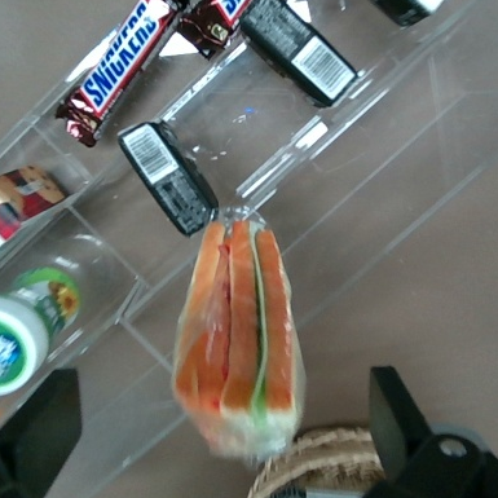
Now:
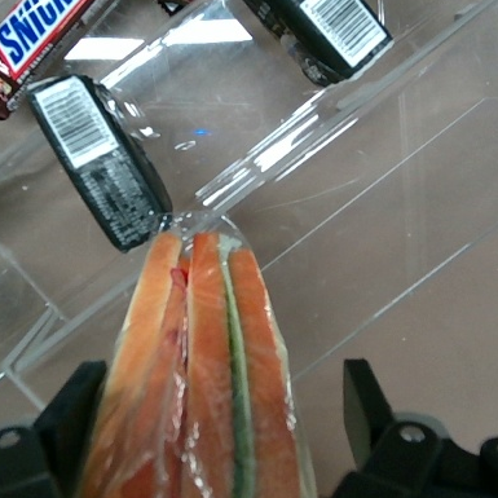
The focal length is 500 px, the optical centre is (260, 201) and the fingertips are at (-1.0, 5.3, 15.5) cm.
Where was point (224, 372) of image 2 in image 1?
[252, 303]
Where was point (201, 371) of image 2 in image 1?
[238, 303]
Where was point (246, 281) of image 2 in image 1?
[266, 250]
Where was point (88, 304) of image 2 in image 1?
[164, 275]
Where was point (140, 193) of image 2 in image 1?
[195, 196]
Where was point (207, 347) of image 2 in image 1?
[241, 290]
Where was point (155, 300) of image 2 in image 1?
[210, 265]
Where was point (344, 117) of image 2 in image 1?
[340, 124]
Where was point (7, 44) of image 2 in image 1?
[91, 93]
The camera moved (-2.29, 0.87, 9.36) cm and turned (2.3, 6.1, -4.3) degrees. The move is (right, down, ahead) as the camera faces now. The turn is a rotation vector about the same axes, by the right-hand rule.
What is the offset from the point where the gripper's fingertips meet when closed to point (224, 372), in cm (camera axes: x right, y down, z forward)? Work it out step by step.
In image 1: (252, 303)
Lens distortion: small
Corrected for the turn = (252, 303) rotated by (-2.3, -6.1, 4.3) degrees = (190, 322)
Disparity in y = 322 - 372 = -50 px
Pixels from centre = 322 - 201 = 121 px
Depth = (focal length * move down - pixels from centre * move ahead) / disparity = (500 * 0.87 - 121 * 9.36) / (-50) = (435 - 1132.56) / (-50) = -697.56 / (-50) = 14.0 cm
Right of the camera = (x - centre x) * depth / focal length = (224 - 260) * 14.0 / 500 = -1.0 cm
Down from the camera = (y - centre y) * depth / focal length = (372 - 201) * 14.0 / 500 = 4.8 cm
From the fingertips = (right, down, depth) - fingertips = (-1.0, 4.8, 14.0) - (-1.0, 5.3, 15.5) = (0.0, -0.5, -1.5) cm
Between the fingers? yes
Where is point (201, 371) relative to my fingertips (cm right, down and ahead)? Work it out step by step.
In image 1: (238, 303)
Lens distortion: small
Corrected for the turn = (238, 303) rotated by (-2.3, -6.1, 4.3) degrees = (175, 321)
Disparity in y = 321 - 371 = -50 px
Pixels from centre = 321 - 201 = 120 px
Depth = (focal length * move down - pixels from centre * move ahead) / disparity = (500 * 0.87 - 120 * 9.36) / (-50) = (435 - 1123.2) / (-50) = -688.2 / (-50) = 13.8 cm
Right of the camera = (x - centre x) * depth / focal length = (201 - 260) * 13.8 / 500 = -1.6 cm
Down from the camera = (y - centre y) * depth / focal length = (371 - 201) * 13.8 / 500 = 4.7 cm
From the fingertips = (right, down, depth) - fingertips = (-1.6, 4.7, 13.8) - (-1.0, 5.3, 15.5) = (-0.6, -0.6, -1.7) cm
Between the fingers? yes
